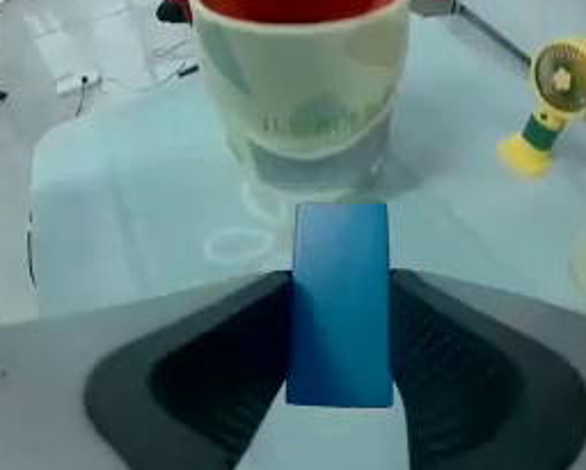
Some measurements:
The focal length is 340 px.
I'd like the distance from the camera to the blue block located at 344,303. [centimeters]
11.3 cm.
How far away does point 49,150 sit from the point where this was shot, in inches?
15.4 in.
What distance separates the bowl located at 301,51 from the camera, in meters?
0.185 m.
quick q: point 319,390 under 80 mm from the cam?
Nope.
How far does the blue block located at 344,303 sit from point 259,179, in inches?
9.1 in.
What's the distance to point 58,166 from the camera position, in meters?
0.381 m.
